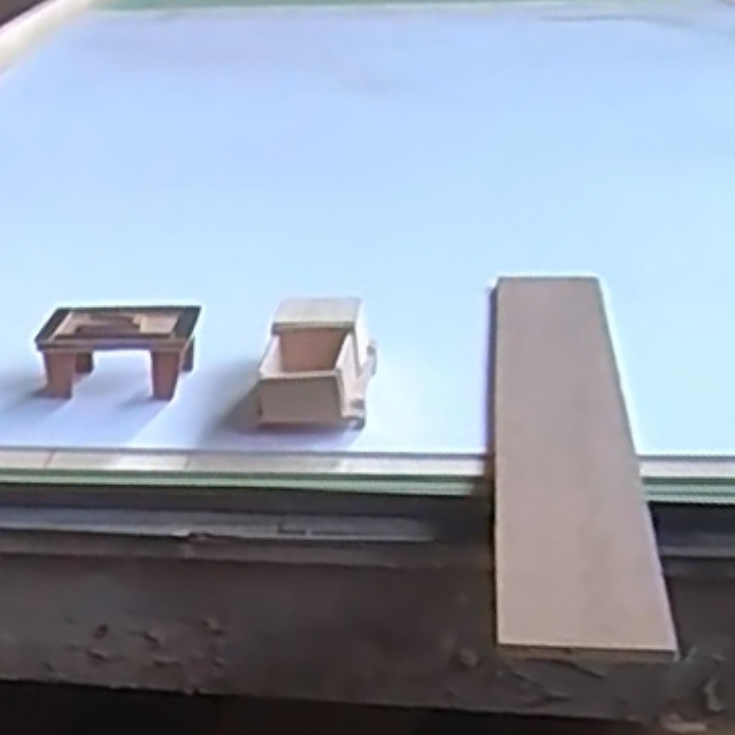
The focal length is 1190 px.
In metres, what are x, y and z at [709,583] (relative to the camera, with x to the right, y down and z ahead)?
(0.212, 0.136, 0.757)

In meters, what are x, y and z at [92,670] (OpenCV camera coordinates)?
(-0.202, 0.223, 0.846)

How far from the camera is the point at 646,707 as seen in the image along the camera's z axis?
32.17 inches

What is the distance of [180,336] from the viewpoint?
840mm

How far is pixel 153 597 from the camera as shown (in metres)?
0.813

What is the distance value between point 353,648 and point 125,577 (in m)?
0.166

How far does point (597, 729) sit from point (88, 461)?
84.7 cm

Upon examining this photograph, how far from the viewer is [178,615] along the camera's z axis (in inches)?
32.21

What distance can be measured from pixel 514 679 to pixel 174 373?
12.66 inches

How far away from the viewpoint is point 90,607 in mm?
821

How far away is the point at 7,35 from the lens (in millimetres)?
1967

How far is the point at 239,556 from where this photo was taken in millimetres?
787

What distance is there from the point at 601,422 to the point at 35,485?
38.1 centimetres

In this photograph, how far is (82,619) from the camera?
827 millimetres

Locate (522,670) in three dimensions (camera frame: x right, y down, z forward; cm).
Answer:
(10.6, 20.8, 81.3)

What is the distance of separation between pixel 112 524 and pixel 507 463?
261mm

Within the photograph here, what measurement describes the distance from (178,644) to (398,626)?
0.162 meters

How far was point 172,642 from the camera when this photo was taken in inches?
32.65
